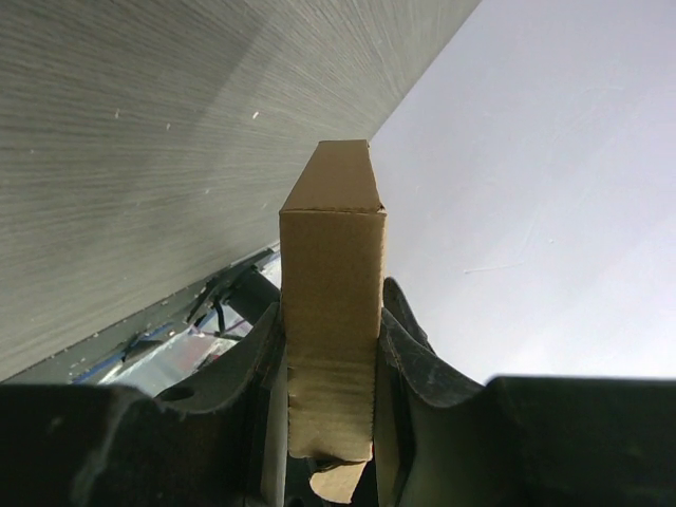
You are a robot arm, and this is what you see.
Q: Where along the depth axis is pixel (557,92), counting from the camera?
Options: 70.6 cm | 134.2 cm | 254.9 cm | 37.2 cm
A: 70.6 cm
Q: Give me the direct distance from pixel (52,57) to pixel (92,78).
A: 1.7 cm
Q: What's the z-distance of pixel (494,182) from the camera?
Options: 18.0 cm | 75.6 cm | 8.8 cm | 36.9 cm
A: 75.6 cm
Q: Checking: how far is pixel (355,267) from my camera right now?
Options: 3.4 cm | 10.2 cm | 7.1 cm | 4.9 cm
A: 10.2 cm
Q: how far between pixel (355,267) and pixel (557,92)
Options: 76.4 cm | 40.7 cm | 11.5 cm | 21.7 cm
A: 76.4 cm
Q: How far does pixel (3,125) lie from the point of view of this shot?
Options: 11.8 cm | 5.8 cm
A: 11.8 cm
